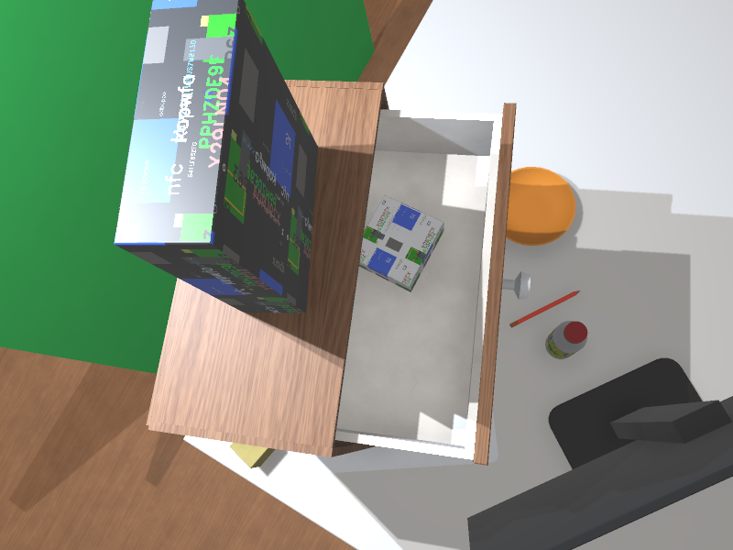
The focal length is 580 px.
Estimate the camera's range to the bowl @ x=538, y=206.
99.2cm from the camera.
Estimate the camera's range to the box @ x=399, y=242.
62.2cm from the camera.
Estimate the camera's range to the monitor @ x=623, y=476.
60.7cm from the camera.
Estimate the camera's range to point x=147, y=398.
166.2cm from the camera.
Estimate the camera's range to the bottle @ x=566, y=339.
81.2cm from the camera.
